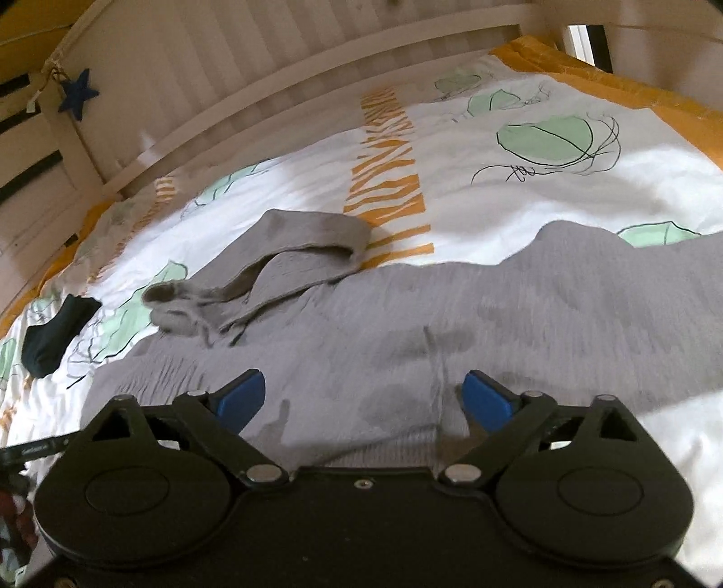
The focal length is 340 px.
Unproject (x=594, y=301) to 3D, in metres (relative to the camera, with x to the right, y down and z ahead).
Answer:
(0.126, 0.002, 0.156)

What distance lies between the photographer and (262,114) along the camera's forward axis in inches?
40.30

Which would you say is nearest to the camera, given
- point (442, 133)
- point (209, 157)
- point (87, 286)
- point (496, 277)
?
point (496, 277)

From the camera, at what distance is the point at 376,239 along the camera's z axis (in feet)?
1.060

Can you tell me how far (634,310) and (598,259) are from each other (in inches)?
1.60

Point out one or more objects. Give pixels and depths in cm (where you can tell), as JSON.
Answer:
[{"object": "hood", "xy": [294, 267], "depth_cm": 28.8}, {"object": "black garment", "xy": [54, 335]}, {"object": "blue star", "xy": [79, 95]}, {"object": "hoodie", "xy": [452, 317], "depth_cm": 19.8}]

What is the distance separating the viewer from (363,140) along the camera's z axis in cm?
60.5

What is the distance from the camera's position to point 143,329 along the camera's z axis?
1.319ft

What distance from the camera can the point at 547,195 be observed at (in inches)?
10.48

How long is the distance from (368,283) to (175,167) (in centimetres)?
127.1

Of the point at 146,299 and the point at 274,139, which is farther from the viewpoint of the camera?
the point at 274,139

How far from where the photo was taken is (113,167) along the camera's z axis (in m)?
1.134

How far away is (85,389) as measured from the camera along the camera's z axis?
0.345 metres

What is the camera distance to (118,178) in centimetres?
113.0

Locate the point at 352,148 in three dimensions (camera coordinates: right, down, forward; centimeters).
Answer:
(-2.5, -27.7, 58.4)

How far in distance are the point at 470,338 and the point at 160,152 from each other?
4.566ft

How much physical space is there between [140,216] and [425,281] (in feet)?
3.936

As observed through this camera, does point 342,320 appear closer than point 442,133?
Yes
